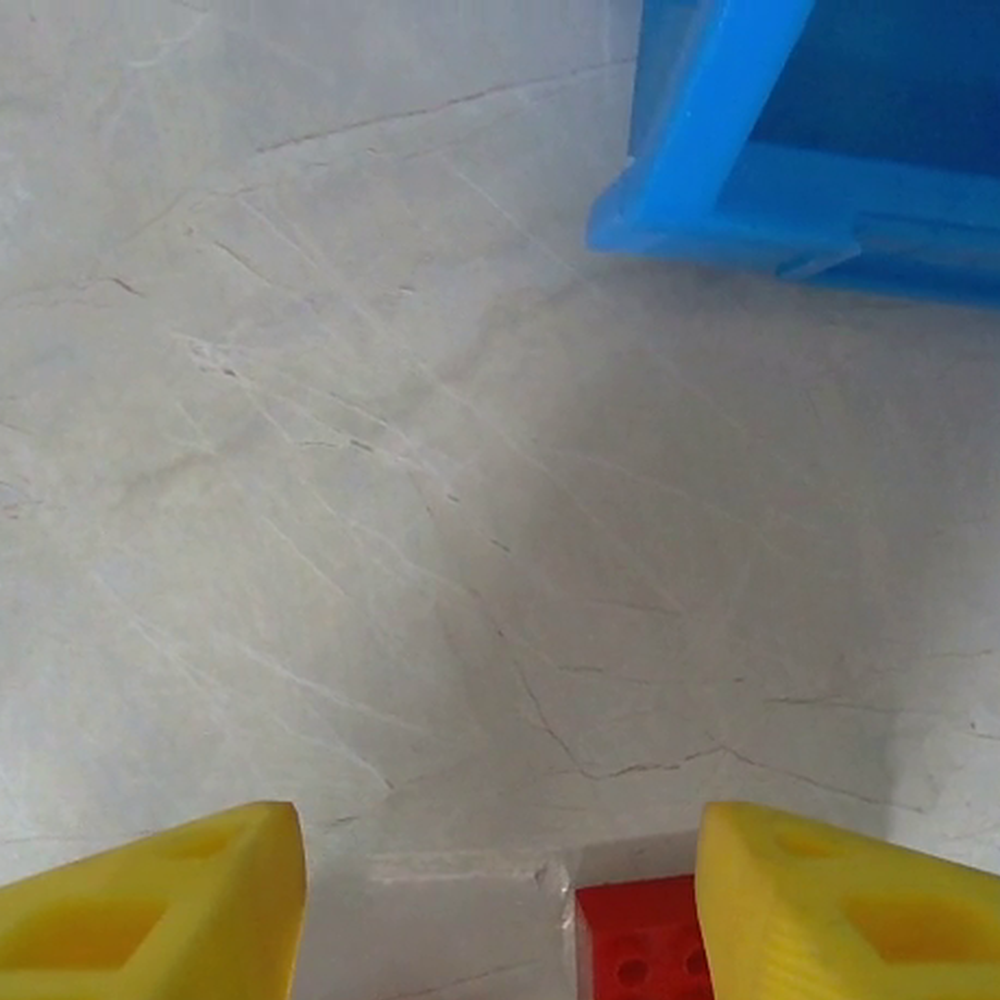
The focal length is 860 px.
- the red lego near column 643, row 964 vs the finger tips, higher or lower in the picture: lower
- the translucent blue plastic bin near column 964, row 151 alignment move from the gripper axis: right 11.1 centimeters, up 6.4 centimeters
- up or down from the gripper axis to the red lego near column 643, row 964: down
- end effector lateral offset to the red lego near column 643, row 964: right 3.4 centimeters
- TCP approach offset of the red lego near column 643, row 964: 6.3 centimeters
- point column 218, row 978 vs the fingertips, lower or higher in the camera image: lower
